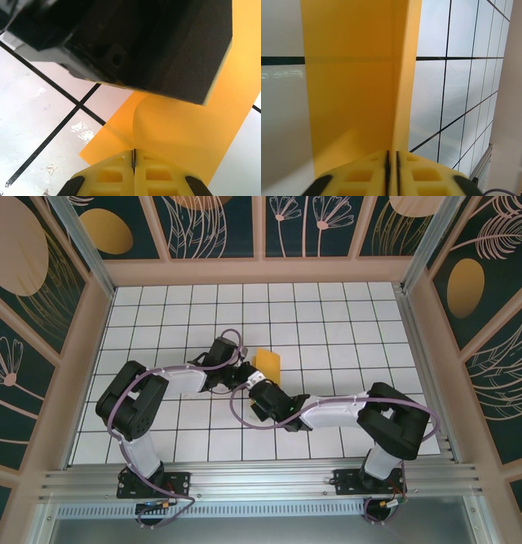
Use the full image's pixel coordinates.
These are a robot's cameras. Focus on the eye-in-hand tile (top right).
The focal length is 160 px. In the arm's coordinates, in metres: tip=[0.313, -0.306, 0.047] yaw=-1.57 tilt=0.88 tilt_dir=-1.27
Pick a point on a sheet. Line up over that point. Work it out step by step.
Sheet: pixel (355, 81)
Where the gripper would land: (357, 139)
Gap right in the picture ≈ 0.001 m
Gap up in the picture ≈ 0.042 m
Picture right, in the arm's axes = (cos(yaw), sin(yaw)) = (cos(-1.57), sin(-1.57)) = (0.001, -1.000)
Picture up, in the arm's axes = (-sin(yaw), cos(yaw)) = (1.000, 0.001)
Move = gap right × picture right + gap up × picture up = 0.001 × (0.001, -1.000) + 0.042 × (1.000, 0.001) = (0.042, -0.001) m
New position = tip + move = (0.313, -0.306) + (0.042, -0.001) = (0.355, -0.307) m
Distance to move = √(0.042² + (-0.001)²) = 0.042 m
Lined up before moving (within 0.02 m)? 0.042 ≥ 0.02, so no
